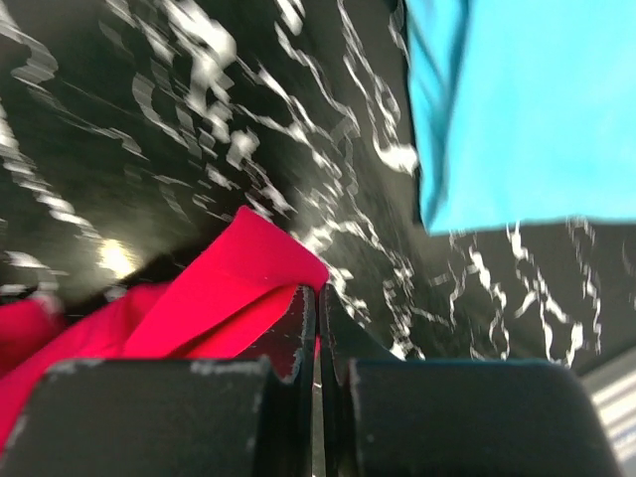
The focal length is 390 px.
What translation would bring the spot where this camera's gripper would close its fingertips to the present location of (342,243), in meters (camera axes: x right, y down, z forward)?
(0.016, -0.019, 0.116)

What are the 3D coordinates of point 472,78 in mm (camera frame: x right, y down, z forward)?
(84, -92, 216)

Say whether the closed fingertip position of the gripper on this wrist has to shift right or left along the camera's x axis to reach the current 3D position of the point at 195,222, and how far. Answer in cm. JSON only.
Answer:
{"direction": "left", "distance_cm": 7.8}

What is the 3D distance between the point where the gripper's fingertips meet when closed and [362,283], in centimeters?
13.1

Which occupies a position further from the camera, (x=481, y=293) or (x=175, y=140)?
(x=481, y=293)

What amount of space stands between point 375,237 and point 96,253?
7.00 inches

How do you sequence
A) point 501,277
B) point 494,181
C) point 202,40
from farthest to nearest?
point 501,277 > point 494,181 > point 202,40

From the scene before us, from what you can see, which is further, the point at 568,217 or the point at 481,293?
the point at 481,293

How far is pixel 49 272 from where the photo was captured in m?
0.235

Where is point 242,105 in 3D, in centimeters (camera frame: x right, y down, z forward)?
(-4.7, -8.2, 23.1)

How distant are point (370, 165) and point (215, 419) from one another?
23.6 centimetres

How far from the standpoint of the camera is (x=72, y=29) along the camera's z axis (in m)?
0.206

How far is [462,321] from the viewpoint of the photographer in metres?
0.300

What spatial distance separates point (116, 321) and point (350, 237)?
15.2cm

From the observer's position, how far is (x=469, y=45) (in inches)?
8.29

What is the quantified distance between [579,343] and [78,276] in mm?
388

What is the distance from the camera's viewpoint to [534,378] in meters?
0.033

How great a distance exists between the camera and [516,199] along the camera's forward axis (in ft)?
0.813

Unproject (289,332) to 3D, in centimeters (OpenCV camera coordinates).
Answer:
(-0.8, 2.2, 9.6)

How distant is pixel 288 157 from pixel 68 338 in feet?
0.557

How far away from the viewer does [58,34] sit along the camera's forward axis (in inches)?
8.07

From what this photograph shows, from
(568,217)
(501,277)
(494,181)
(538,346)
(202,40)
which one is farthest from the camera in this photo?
(538,346)

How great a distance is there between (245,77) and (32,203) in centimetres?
14.4

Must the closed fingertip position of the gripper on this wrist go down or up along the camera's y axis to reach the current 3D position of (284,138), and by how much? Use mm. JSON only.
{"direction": "up", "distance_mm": 84}

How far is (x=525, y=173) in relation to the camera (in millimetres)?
241

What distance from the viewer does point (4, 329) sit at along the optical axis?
0.228 metres

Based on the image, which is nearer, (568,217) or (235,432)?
(235,432)
